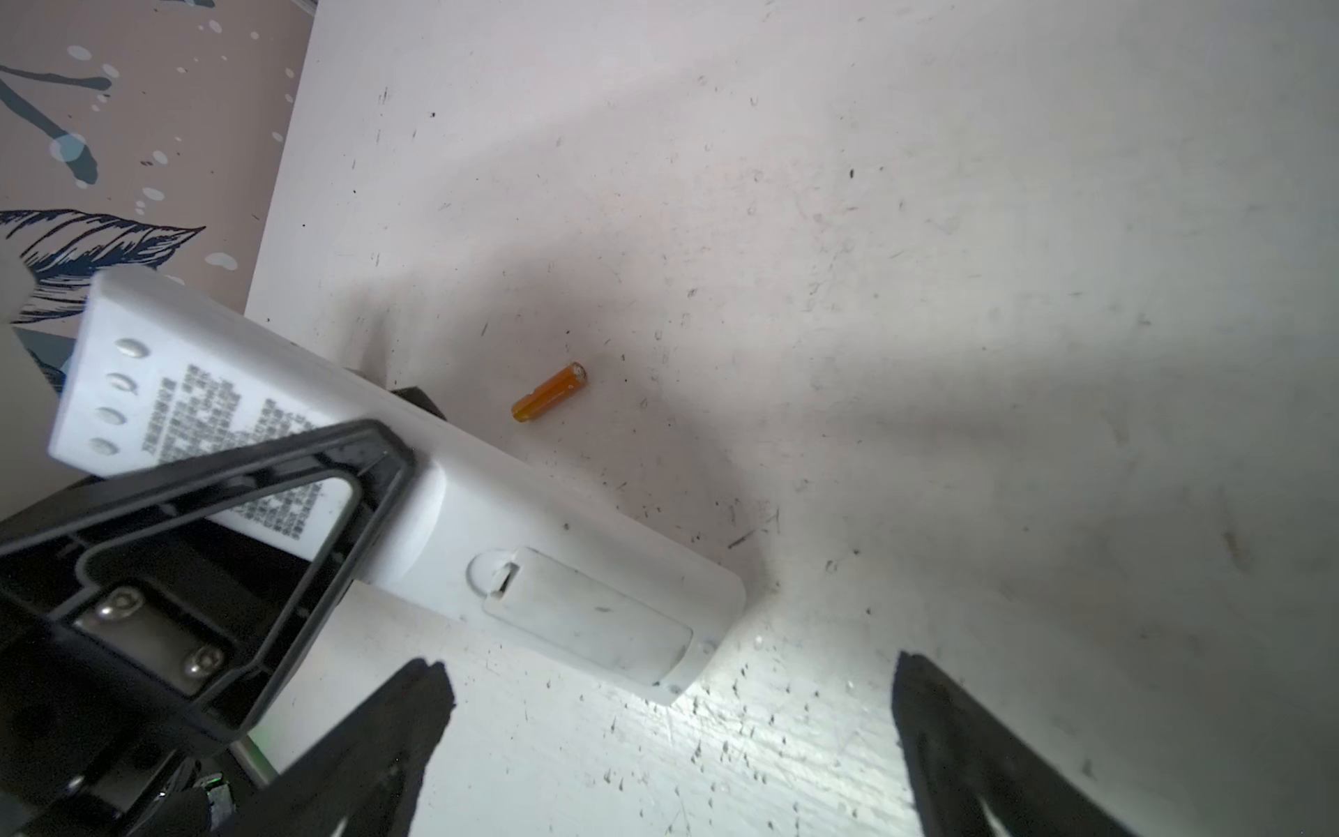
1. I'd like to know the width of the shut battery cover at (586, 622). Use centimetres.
2.2 cm
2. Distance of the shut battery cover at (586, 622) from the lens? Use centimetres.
13.4 cm
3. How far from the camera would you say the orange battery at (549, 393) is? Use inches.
8.8 in
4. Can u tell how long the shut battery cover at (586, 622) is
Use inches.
2.3 in
